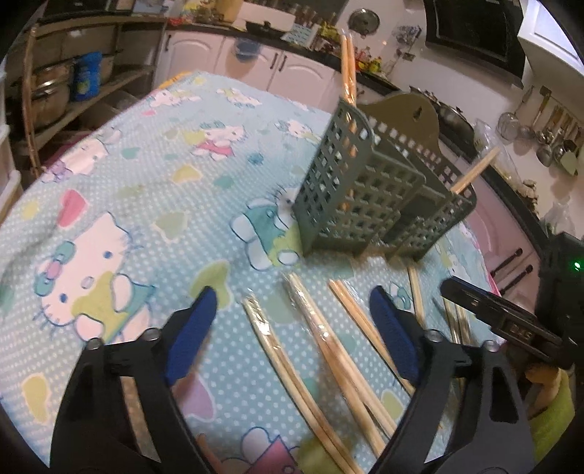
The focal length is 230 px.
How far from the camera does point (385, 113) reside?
177 millimetres

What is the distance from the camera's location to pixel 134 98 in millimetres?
856

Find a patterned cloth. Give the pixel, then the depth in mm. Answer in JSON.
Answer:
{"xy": [120, 190], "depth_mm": 158}

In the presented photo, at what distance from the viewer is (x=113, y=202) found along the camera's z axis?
0.483 feet

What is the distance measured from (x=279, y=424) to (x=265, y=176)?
0.775ft

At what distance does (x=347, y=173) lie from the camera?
0.489 ft

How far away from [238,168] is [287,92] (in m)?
1.493

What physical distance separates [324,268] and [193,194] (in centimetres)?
13.5

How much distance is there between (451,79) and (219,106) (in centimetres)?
157.2

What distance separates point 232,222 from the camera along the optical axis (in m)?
0.186

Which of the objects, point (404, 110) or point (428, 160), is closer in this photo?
point (404, 110)

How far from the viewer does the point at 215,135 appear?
276 millimetres

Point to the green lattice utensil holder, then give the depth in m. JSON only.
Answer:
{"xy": [361, 197], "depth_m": 0.161}

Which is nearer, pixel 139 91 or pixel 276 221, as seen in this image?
pixel 276 221

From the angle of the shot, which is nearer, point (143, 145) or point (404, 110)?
point (404, 110)

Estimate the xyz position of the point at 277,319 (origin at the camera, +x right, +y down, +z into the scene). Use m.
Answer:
(-0.010, 0.060, 0.146)

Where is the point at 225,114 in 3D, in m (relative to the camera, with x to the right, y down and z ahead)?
(-0.113, -0.201, 0.335)

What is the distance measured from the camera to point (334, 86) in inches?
51.87

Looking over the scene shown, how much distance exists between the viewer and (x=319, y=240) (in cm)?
19.7
